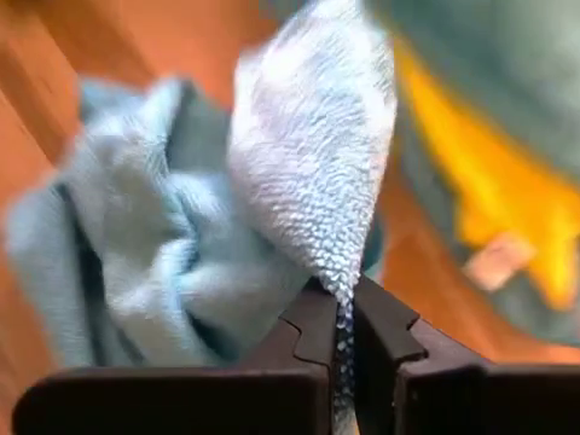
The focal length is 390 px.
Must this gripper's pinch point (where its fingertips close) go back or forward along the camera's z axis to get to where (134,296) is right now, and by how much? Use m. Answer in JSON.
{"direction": "forward", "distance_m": 0.070}

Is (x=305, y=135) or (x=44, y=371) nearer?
(x=305, y=135)

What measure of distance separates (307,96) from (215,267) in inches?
3.50

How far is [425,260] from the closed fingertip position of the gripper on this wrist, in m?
0.176

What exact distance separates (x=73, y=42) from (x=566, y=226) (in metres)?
0.330

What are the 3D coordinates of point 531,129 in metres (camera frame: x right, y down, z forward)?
(0.136, -0.049, 0.215)

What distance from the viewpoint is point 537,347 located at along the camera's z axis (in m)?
0.269

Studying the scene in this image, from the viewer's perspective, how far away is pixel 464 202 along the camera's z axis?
0.781 ft

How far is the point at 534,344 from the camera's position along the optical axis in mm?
269

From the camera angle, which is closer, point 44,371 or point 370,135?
point 370,135

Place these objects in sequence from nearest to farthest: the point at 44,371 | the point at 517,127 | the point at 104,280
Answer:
the point at 104,280, the point at 517,127, the point at 44,371

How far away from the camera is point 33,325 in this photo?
24.9cm

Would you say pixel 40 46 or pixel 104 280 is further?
pixel 40 46

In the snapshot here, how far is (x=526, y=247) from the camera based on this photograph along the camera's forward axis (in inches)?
9.10

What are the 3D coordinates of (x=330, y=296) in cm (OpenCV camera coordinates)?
(0.9, 1.7, 8.6)

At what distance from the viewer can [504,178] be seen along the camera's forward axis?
23.0 centimetres

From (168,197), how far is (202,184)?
23 mm

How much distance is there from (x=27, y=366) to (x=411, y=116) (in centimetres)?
28.2

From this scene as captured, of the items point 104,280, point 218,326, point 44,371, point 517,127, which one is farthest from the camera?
point 44,371

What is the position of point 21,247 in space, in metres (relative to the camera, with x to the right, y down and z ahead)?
(-0.138, 0.015, 0.206)

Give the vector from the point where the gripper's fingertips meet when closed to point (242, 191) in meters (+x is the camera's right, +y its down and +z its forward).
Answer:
(-0.029, -0.026, 0.007)

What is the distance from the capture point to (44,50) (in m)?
0.255

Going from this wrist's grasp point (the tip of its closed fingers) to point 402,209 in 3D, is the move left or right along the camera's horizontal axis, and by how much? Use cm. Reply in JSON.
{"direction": "right", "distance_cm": 6.2}

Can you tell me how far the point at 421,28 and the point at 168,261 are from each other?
0.183 metres

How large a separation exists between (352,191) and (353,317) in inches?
1.47

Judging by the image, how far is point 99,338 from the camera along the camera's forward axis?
212mm

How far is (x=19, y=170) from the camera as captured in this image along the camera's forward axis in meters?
0.253
